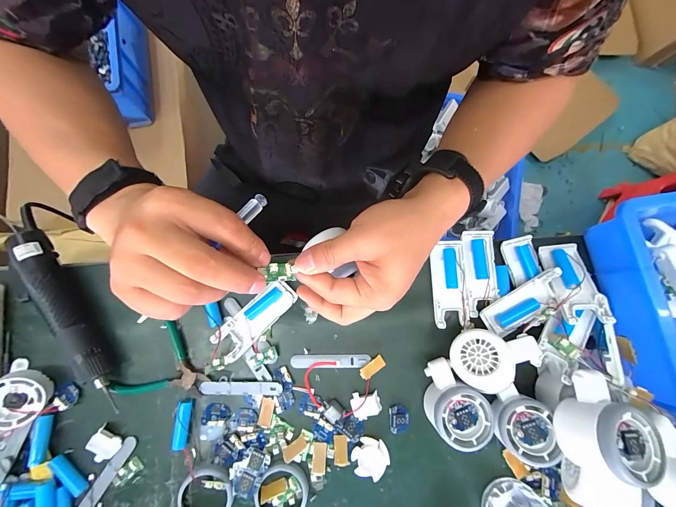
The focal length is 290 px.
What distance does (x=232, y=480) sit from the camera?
31.4 centimetres

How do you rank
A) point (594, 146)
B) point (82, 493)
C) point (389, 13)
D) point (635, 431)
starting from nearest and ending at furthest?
point (389, 13)
point (635, 431)
point (82, 493)
point (594, 146)

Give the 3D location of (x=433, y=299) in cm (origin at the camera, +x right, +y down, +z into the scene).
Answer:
(11.9, 5.7, 35.9)

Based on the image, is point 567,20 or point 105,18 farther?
point 105,18

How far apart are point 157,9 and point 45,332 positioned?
38.8cm

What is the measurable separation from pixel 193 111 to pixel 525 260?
0.853m

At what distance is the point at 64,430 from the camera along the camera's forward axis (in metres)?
0.334

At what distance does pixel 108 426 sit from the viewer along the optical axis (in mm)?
332

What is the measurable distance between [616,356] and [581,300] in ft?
0.200

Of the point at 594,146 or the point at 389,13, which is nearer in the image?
the point at 389,13

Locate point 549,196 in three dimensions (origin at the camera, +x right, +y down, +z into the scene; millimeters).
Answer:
(843, -227, 1151)

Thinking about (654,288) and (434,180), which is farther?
(654,288)

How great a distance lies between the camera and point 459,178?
0.785ft

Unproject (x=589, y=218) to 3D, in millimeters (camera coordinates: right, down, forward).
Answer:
(976, -136, 1118)

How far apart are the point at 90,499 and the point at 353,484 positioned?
0.288 meters

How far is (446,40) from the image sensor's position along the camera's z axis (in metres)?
0.220

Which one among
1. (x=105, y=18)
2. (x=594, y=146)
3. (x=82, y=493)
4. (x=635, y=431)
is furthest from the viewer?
(x=594, y=146)

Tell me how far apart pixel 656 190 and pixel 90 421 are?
156.5 cm

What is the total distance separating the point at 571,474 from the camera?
298mm

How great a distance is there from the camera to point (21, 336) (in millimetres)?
347

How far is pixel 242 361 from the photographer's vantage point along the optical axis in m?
0.345

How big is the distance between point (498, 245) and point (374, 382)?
0.751ft

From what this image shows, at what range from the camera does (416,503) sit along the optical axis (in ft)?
1.056
